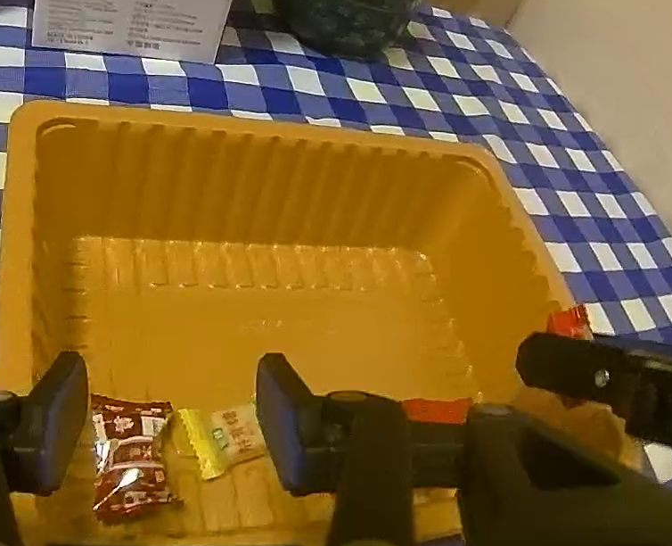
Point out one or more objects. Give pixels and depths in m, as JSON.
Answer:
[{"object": "orange tray", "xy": [247, 140], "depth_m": 0.321}]

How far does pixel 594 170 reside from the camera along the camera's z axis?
58.9 centimetres

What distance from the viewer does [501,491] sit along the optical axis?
0.257 ft

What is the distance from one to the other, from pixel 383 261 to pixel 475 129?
204 millimetres

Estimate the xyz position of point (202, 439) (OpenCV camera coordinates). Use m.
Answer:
(-0.053, 0.070, 0.269)

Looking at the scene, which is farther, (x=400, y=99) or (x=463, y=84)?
(x=463, y=84)

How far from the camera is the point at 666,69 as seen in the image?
1.864 feet

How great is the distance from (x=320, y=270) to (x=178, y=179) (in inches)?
3.78

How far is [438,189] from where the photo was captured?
385mm

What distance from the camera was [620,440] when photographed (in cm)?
28.6

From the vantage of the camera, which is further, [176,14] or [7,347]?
[176,14]

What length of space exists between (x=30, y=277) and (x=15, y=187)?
46mm

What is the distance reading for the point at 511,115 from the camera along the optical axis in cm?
58.9

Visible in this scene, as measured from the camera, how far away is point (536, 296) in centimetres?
34.3

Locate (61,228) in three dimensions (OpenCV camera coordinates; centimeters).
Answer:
(-13.2, -2.0, 30.1)

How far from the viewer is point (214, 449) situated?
26.8cm

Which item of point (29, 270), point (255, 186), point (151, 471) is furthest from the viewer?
point (255, 186)

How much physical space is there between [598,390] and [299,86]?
347 millimetres
